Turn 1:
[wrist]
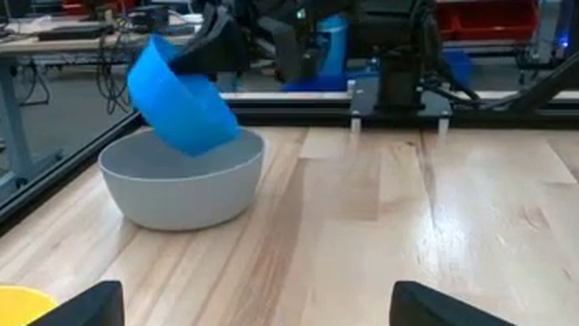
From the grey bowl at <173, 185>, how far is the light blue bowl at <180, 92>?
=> Somewhere around 0.08 m.
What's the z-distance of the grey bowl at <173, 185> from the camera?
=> It's about 0.45 m away.
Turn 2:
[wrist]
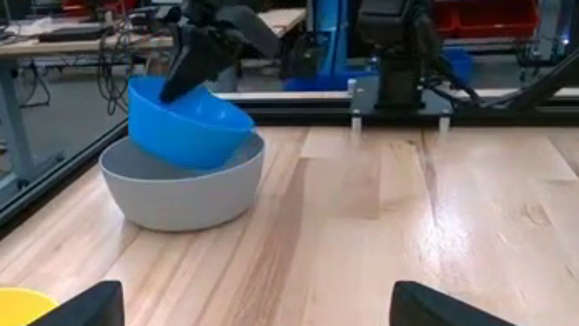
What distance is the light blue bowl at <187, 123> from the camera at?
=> Its depth is about 0.46 m.
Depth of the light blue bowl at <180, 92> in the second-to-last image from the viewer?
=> It's about 0.45 m away.
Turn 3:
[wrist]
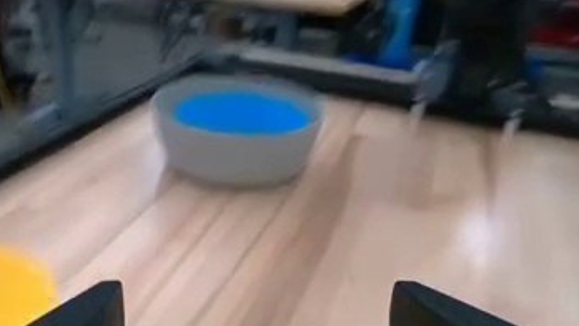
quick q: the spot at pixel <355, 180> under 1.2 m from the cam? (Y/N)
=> Y
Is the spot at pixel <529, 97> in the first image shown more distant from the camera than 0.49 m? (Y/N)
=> Y
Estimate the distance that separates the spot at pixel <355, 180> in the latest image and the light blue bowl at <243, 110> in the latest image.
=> Looks like 0.14 m.
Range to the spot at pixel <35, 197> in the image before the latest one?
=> Somewhere near 0.53 m.
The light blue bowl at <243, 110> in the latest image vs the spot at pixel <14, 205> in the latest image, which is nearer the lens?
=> Should be the spot at pixel <14, 205> in the latest image.
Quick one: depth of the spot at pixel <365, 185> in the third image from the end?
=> Estimated at 0.56 m.
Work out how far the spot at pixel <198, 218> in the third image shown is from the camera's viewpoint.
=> Roughly 0.42 m.
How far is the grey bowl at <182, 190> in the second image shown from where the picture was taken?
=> 0.45 m or so.
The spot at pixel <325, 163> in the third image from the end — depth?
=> About 0.62 m.
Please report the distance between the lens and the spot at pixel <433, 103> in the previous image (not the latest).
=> It's 0.74 m away.
